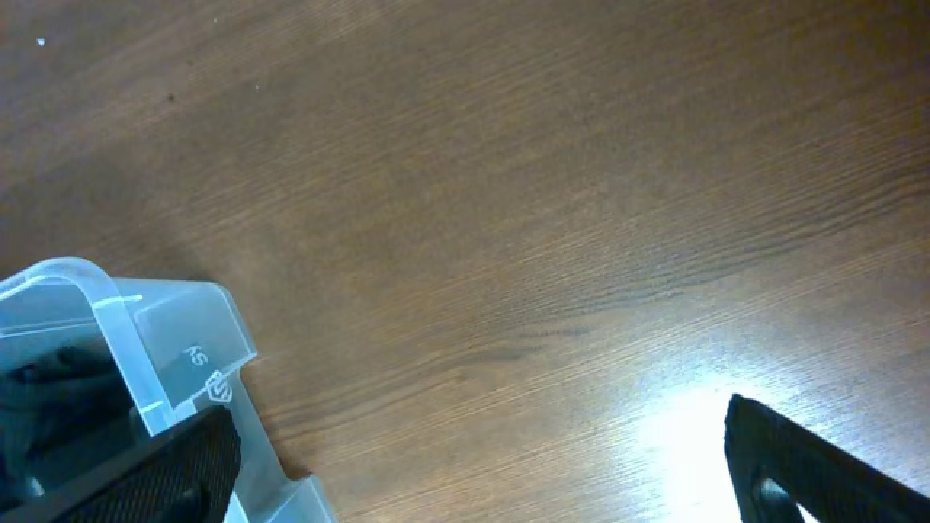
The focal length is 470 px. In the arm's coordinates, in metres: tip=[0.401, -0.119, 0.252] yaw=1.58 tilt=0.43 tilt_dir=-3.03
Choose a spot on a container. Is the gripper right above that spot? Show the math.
Container: pixel (166, 326)
Spot straight below the gripper: (479, 305)
Error right in the image ≈ -0.179 m
Error up in the image ≈ -0.005 m
Image right, in the arm's axes = (cos(yaw), sin(yaw)) = (cos(1.58), sin(1.58)) = (-0.009, 1.000)
Image up, in the arm's axes = (-sin(yaw), cos(yaw)) = (-1.000, -0.009)
Move = error right · image right + error up · image up = -0.179 · (-0.009, 1.000) + (-0.005) · (-1.000, -0.009) = (0.007, -0.179) m
Goal = tip + move = (0.401, -0.119) + (0.007, -0.179) = (0.408, -0.298) m
Length of the move = √(0.007² + (-0.179)²) = 0.179 m
Lined up (within 0.02 m)? 0.179 ≥ 0.02, so no
